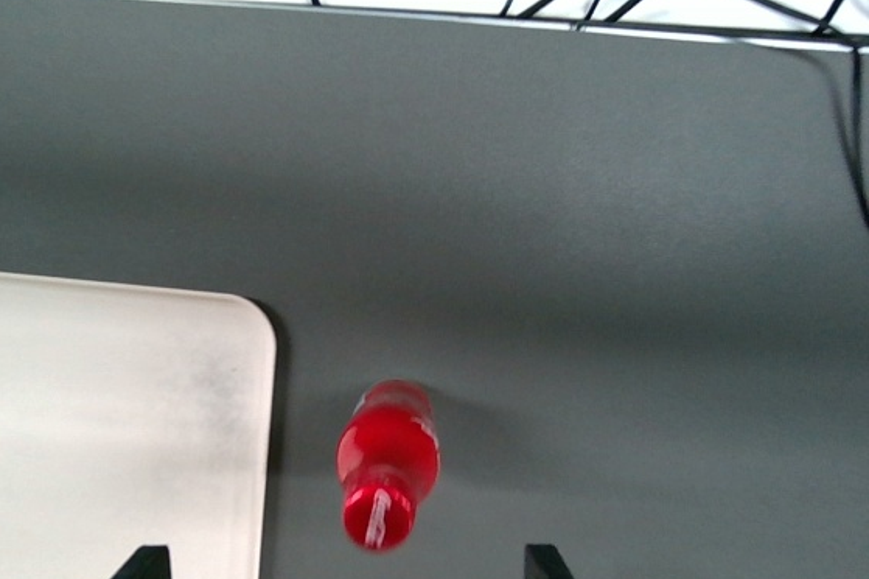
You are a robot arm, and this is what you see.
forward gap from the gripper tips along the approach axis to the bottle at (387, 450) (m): 0.102
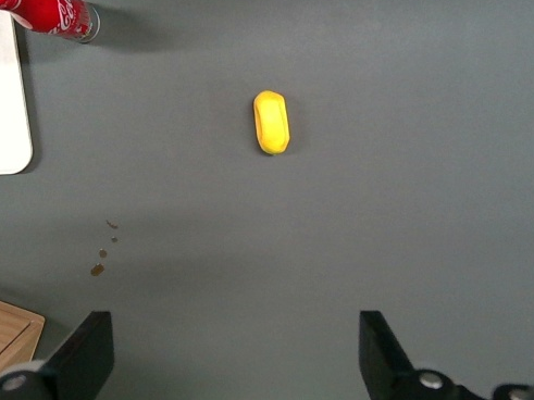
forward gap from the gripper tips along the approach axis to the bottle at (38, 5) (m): 0.278
